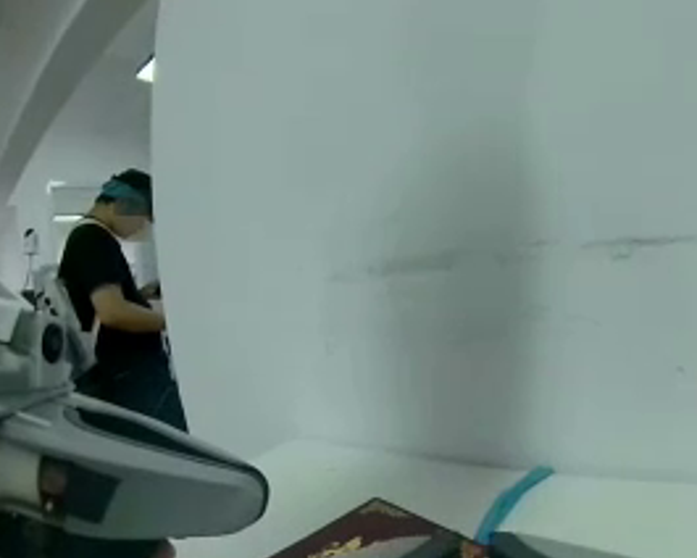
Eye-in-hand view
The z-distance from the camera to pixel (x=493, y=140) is 44.2 centimeters.
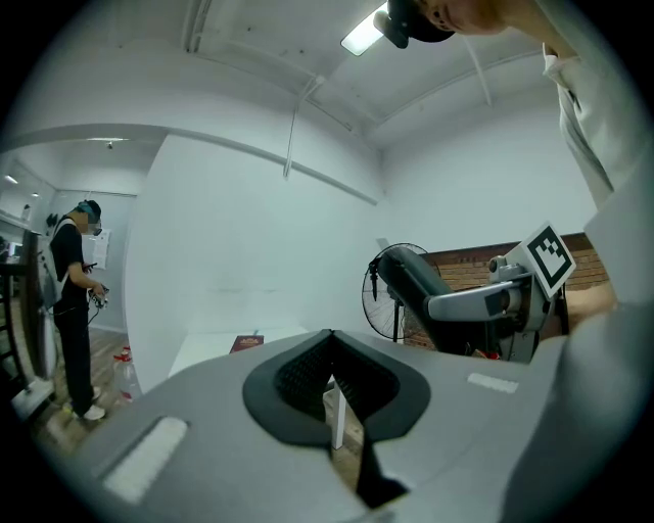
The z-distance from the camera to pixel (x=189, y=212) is 74.3 centimeters.
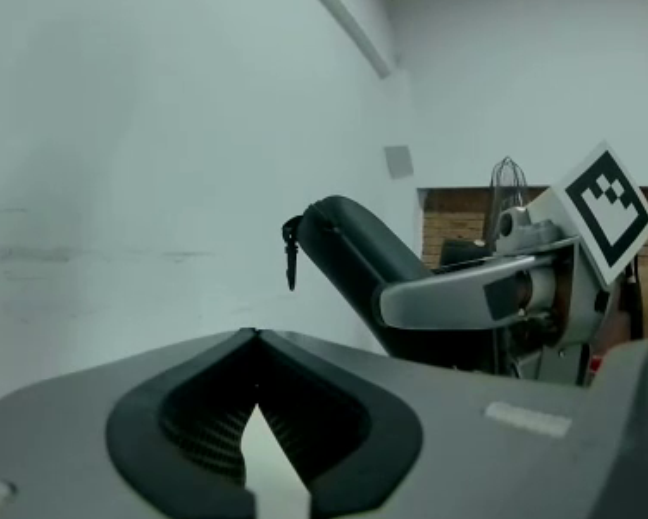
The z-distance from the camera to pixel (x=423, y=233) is 169.1 centimeters.
